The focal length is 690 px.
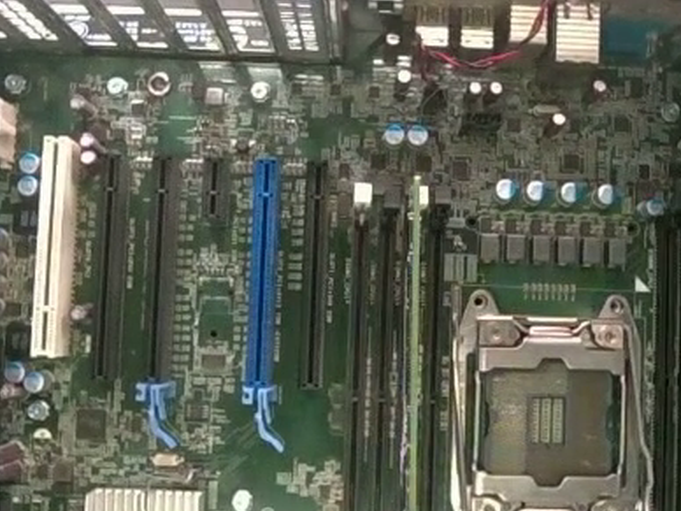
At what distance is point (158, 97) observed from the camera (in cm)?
29.1

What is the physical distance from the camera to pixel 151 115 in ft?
0.952

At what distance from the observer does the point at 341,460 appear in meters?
0.274

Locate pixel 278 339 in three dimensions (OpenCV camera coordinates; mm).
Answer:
(-25, 34, 279)

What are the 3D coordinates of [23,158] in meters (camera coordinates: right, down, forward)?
(-0.126, -0.038, 0.283)

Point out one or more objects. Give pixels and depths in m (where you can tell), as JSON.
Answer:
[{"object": "ram", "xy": [415, 367]}, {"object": "socket", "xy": [544, 418], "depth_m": 0.271}]

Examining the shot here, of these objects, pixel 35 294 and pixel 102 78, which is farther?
pixel 102 78

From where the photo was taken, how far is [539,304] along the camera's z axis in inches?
10.93

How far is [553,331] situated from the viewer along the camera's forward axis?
0.273 m

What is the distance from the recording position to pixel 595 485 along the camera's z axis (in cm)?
26.6

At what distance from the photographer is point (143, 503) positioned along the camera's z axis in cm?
26.8

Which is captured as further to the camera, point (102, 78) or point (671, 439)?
point (102, 78)

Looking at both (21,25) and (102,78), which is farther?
(102,78)

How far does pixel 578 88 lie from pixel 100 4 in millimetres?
187

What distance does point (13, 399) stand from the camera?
10.87 inches

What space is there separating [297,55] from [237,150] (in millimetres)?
45

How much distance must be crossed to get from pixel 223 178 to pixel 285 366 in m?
0.079

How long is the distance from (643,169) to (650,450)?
116 mm
